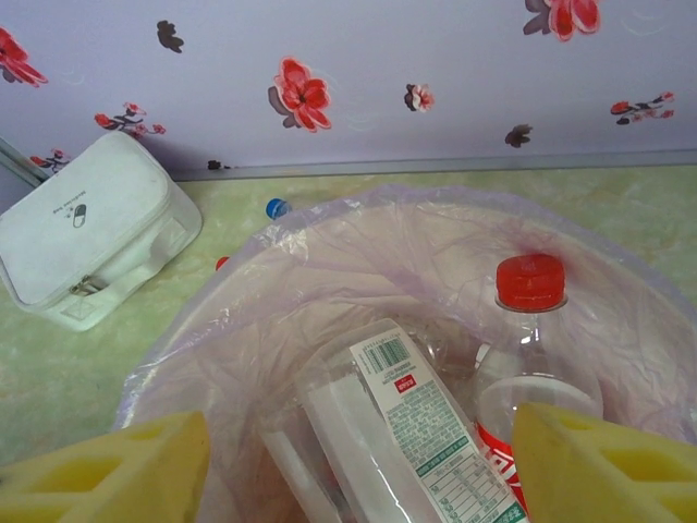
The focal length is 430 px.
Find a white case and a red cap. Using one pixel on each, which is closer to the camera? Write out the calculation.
White case: pixel (105, 223), depth ≈ 57.3 cm
Red cap: pixel (530, 278), depth ≈ 20.4 cm
Depths: 20.4 < 57.3
Answer: red cap
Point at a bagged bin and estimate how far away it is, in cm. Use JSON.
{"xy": [340, 266], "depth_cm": 23.8}
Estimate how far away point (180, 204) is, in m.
0.603
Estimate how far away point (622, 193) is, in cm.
51.4
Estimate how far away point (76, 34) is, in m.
0.537
